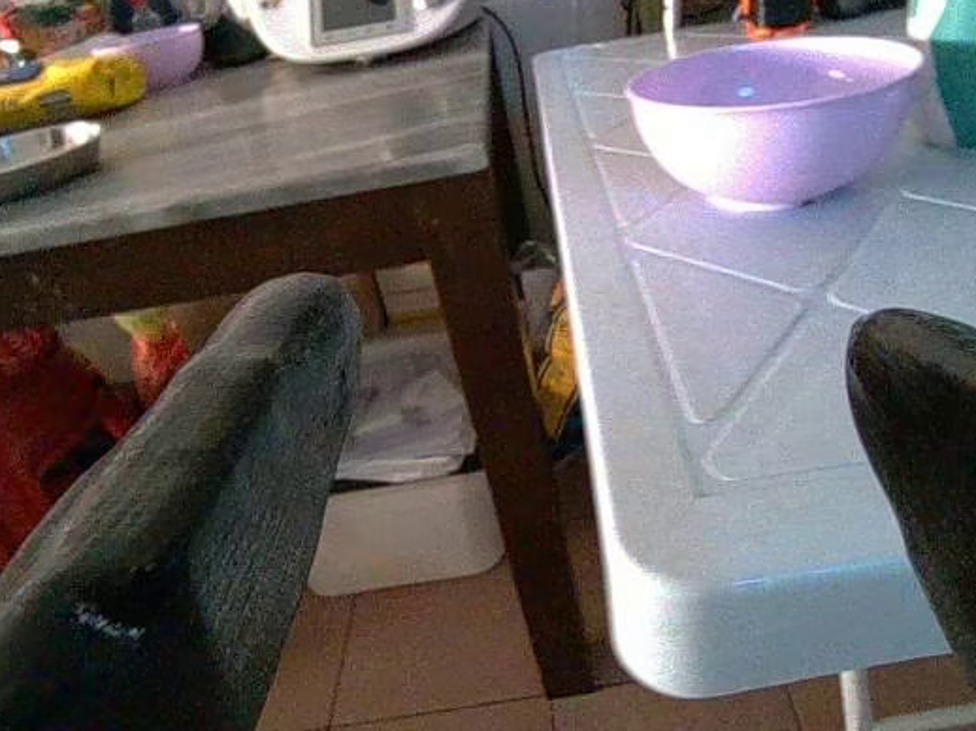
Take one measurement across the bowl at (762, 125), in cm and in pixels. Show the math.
Physical span ≈ 11.9 cm
Endpoints: (644, 142), (911, 104)
Span in the image = √((911 − 644)² + (142 − 104)²) = 270 px
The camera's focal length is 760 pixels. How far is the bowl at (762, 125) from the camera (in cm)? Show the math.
Depth = focal length × physical span ÷ span in the image = 760 × 11.9 ÷ 270 = 33.5 cm
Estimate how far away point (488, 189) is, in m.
0.573
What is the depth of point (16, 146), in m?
0.709
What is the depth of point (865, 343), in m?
0.097
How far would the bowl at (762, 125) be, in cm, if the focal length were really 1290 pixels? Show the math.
Depth = focal length × physical span ÷ span in the image = 1290 × 11.9 ÷ 270 = 56.9 cm
